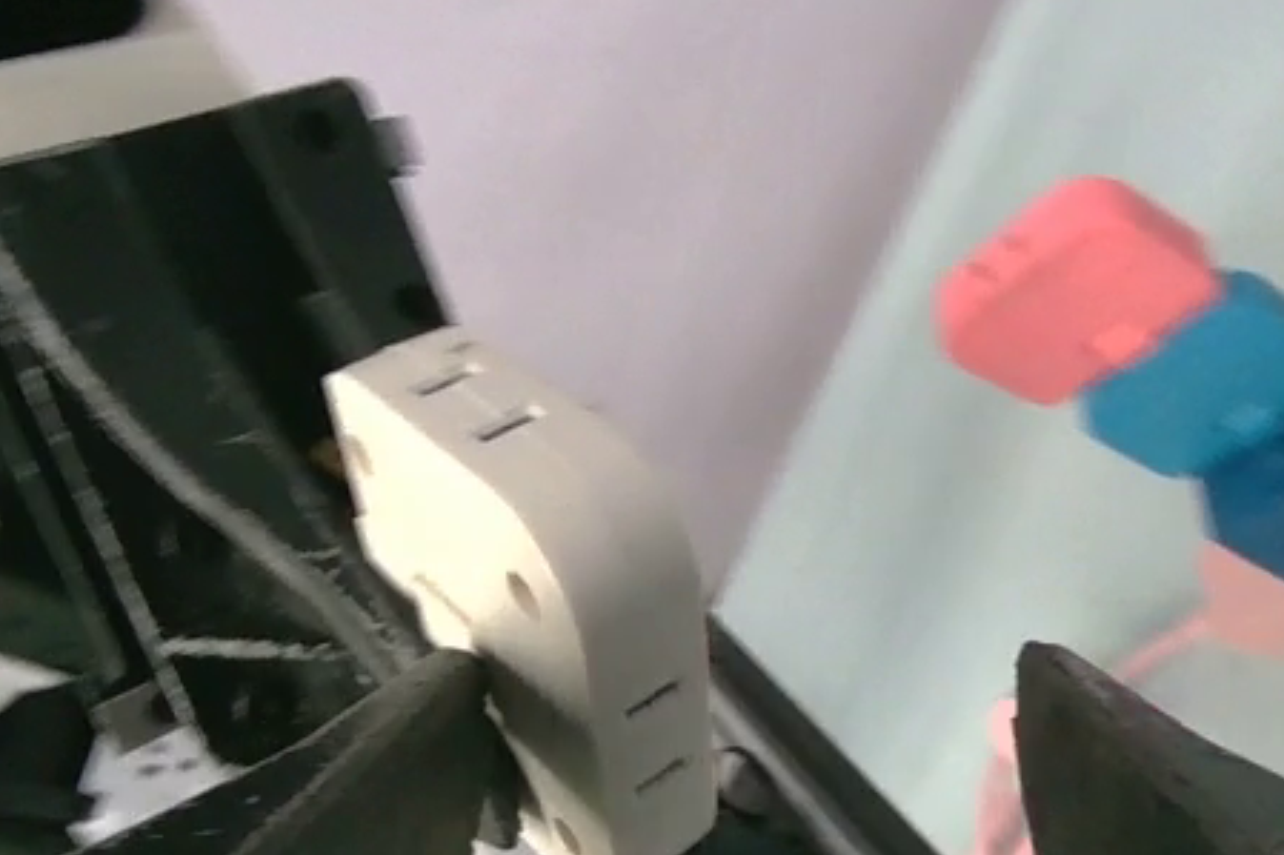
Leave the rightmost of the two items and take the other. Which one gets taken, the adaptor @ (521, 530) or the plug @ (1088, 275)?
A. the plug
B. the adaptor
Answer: B. the adaptor
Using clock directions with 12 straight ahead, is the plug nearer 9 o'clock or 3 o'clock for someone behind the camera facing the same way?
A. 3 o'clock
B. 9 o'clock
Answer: A. 3 o'clock
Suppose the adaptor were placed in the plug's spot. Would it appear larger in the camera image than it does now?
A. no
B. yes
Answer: A. no
